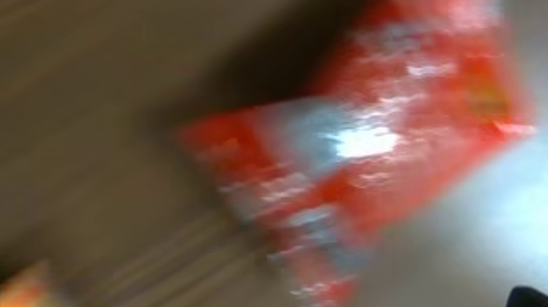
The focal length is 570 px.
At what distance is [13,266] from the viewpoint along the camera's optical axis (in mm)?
262

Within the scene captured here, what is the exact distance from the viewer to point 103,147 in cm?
26.8

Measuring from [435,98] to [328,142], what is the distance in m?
0.06

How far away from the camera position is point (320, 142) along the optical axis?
25.3 cm

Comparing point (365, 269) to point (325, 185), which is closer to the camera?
point (325, 185)

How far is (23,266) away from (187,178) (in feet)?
0.29

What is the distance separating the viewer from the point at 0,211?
259 mm

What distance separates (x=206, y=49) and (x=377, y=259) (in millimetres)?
143

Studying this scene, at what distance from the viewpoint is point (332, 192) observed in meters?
0.25

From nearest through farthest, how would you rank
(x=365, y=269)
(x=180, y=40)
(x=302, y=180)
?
(x=302, y=180), (x=180, y=40), (x=365, y=269)

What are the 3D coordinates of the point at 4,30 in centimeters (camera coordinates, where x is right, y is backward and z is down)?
(-12.6, -25.2, -5.7)

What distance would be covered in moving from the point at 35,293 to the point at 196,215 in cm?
8.4

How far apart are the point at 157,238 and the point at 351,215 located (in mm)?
95

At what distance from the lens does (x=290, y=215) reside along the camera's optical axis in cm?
25.6

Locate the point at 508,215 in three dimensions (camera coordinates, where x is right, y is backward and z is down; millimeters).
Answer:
(130, -331, 34)

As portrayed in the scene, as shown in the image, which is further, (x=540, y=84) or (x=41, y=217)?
(x=540, y=84)

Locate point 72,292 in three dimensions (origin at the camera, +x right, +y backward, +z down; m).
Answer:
(-0.098, -0.271, 0.067)

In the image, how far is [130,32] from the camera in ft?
0.88

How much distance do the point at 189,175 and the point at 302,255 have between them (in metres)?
0.07

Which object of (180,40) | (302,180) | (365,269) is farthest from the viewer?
(365,269)

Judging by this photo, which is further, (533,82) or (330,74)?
(533,82)

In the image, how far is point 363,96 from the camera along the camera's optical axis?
0.847 feet

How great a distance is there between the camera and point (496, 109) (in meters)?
0.29
